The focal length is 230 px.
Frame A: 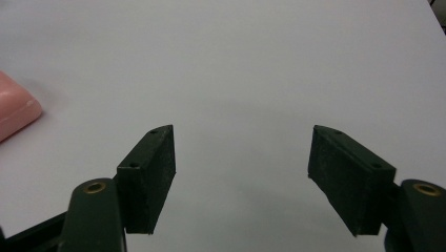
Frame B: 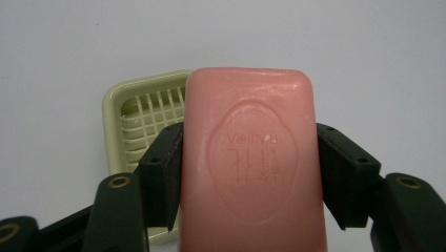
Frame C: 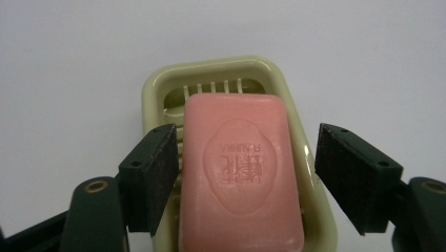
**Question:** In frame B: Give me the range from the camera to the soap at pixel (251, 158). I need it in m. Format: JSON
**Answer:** {"value_m": 0.078}

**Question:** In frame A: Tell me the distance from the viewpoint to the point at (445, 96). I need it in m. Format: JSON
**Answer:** {"value_m": 0.176}

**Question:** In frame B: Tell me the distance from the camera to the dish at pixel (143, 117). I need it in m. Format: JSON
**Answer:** {"value_m": 0.186}

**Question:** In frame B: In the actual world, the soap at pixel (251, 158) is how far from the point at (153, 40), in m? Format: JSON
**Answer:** {"value_m": 0.210}

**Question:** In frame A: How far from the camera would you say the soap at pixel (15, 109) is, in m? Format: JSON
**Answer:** {"value_m": 0.153}

